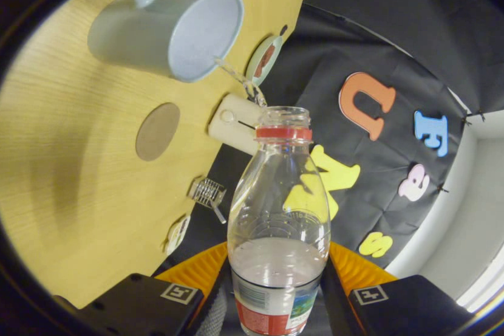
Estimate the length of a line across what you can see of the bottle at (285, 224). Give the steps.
Real size ≈ 5.4 cm
Edges: (228, 224), (330, 224)
Size in the image = 330 − 228 = 102 px
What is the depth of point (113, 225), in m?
0.230
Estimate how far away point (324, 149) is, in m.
0.855
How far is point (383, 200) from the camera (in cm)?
97.5
